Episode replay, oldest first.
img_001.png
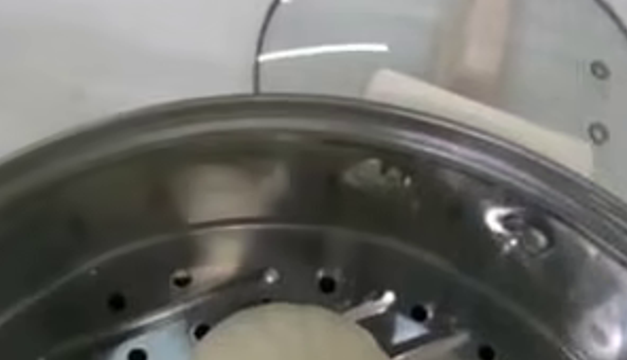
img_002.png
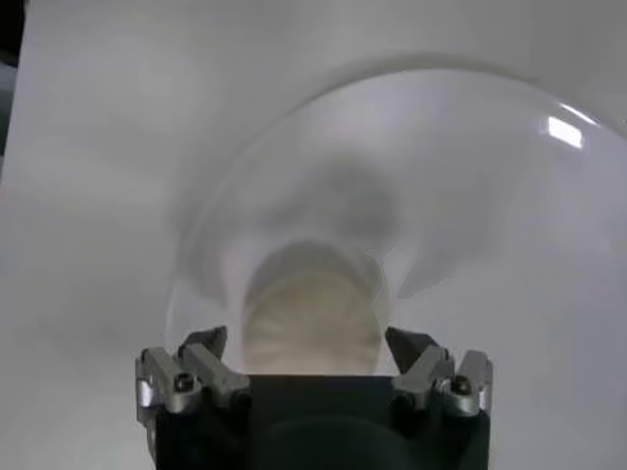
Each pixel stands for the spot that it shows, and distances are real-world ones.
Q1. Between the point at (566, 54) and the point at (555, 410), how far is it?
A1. About 22.6 cm, straight-line.

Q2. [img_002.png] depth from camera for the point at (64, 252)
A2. Roughly 25.6 cm.

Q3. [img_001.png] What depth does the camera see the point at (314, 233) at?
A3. That's 26.6 cm.

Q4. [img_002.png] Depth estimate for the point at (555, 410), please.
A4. Roughly 26.8 cm from the viewpoint.

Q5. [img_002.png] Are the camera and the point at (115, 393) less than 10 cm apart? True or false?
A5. False.

